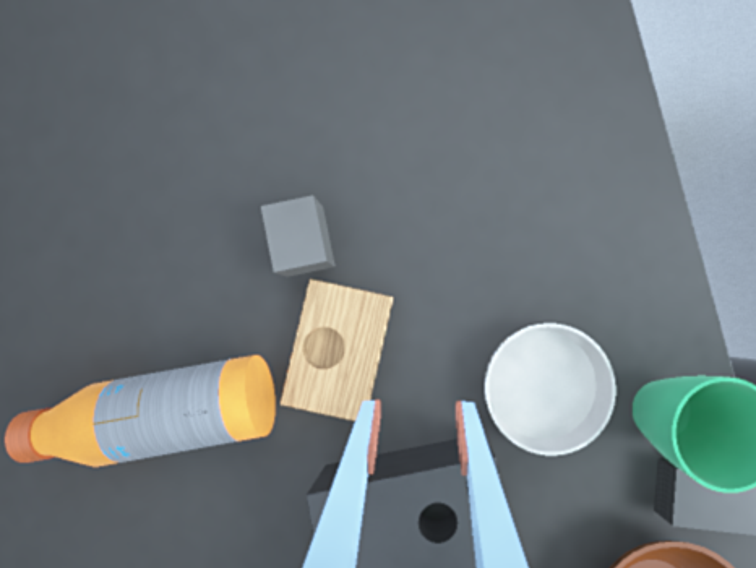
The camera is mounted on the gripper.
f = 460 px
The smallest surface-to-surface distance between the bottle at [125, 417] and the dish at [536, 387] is 13.7 cm.
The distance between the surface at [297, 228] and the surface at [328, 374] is 9.5 cm.
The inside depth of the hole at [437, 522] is 2.9 cm.
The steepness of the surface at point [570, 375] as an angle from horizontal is 0 deg.
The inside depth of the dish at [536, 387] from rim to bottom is 1.9 cm.
